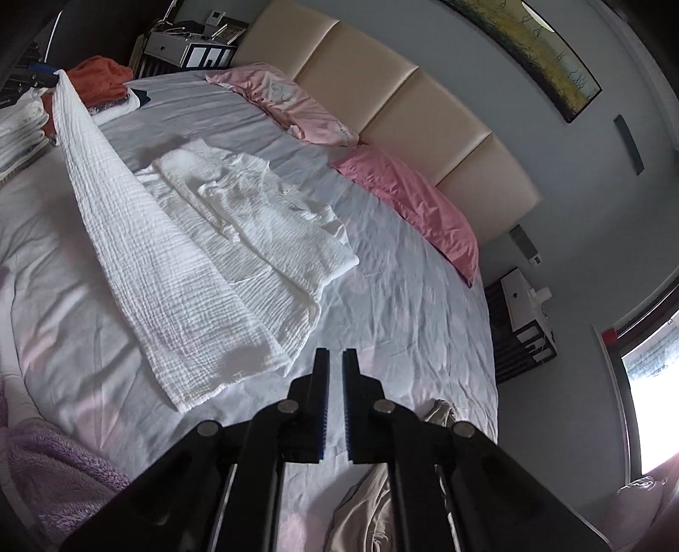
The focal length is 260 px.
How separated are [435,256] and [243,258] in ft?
2.36

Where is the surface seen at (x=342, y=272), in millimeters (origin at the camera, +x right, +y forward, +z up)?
(14, 561, 31)

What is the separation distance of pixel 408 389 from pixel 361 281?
0.858ft

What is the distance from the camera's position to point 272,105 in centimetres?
83.5

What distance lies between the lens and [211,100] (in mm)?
689

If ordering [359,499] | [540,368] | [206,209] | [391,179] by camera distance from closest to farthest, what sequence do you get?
[359,499] → [206,209] → [391,179] → [540,368]

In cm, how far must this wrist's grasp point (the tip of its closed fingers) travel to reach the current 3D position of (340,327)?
35.6

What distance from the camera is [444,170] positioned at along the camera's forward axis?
44.35 inches

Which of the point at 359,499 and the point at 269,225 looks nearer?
the point at 359,499

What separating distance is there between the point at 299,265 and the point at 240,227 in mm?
137

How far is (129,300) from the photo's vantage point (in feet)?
0.85

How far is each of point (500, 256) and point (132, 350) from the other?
1.73 m

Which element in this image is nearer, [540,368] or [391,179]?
[391,179]

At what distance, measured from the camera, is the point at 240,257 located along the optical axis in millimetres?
443

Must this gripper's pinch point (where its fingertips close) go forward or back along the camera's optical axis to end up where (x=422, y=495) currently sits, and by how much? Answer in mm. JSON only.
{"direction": "back", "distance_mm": 86}

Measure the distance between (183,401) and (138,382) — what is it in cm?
6.5

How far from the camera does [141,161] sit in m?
0.41

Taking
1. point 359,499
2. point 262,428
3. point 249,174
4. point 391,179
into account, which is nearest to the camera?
point 262,428

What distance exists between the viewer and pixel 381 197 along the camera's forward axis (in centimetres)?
92.4

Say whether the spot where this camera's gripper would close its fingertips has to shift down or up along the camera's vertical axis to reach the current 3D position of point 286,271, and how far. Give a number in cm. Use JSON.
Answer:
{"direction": "up", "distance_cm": 6.6}

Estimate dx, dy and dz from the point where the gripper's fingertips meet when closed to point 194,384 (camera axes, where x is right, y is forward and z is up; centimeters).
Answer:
(-18.0, 14.9, -8.6)

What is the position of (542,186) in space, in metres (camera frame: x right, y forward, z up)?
(1.127, 1.011, 0.551)

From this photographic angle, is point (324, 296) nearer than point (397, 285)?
Yes

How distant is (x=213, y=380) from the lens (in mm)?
295

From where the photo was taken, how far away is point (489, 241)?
1273mm

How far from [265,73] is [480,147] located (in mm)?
1075

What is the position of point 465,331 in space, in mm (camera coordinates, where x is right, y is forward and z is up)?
(417, 759, -144)
